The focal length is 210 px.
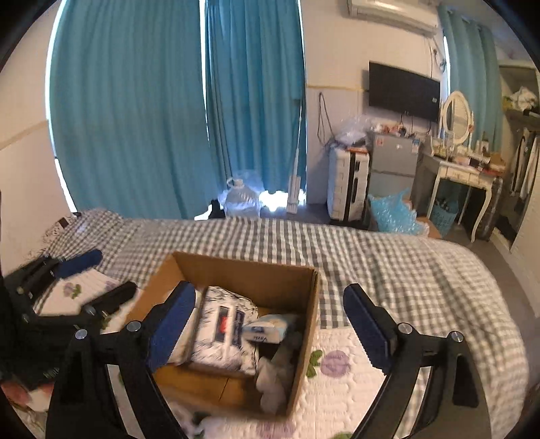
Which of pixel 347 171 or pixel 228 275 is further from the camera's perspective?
pixel 347 171

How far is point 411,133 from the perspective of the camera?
1403 mm

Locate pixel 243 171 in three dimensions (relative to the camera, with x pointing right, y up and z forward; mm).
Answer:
(-259, 546, 2024)

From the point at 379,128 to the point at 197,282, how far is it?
1652 mm

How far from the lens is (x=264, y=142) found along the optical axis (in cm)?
189.2

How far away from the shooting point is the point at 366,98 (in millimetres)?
1406

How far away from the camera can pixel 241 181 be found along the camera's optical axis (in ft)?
4.831

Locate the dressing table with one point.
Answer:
(462,174)

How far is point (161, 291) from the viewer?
0.265 meters

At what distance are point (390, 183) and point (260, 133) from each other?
1257mm

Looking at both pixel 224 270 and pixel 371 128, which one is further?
pixel 371 128

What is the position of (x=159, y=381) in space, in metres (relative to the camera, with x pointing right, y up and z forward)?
(-0.162, -0.227, 0.208)

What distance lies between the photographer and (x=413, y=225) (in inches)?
43.15

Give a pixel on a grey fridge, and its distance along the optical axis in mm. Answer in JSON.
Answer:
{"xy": [393, 162], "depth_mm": 1310}

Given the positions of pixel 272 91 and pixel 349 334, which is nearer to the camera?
pixel 349 334

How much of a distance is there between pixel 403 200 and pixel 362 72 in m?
1.146

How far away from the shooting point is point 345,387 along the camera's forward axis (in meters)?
0.207

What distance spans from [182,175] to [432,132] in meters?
2.246

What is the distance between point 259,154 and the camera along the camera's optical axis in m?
1.967
